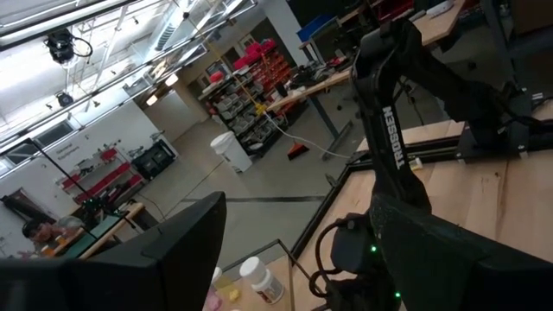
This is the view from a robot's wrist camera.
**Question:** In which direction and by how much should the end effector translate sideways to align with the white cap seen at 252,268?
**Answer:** Left: 4.7 centimeters

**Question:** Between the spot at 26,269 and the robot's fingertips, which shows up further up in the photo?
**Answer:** The robot's fingertips

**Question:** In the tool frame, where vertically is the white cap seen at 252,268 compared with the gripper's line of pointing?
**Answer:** Down: 22.2 centimeters

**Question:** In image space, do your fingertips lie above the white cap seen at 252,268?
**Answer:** Yes

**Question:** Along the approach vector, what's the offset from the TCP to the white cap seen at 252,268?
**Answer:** 21.7 centimeters

